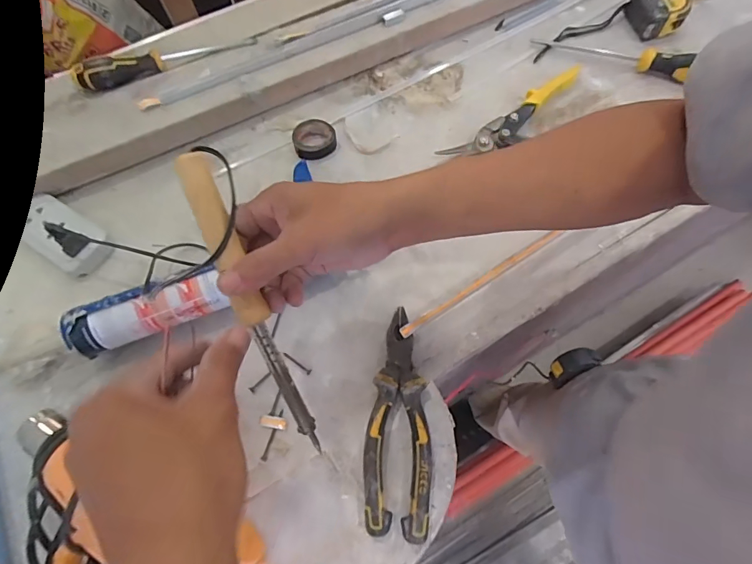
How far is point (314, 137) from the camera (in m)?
0.524
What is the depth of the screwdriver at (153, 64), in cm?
53.0
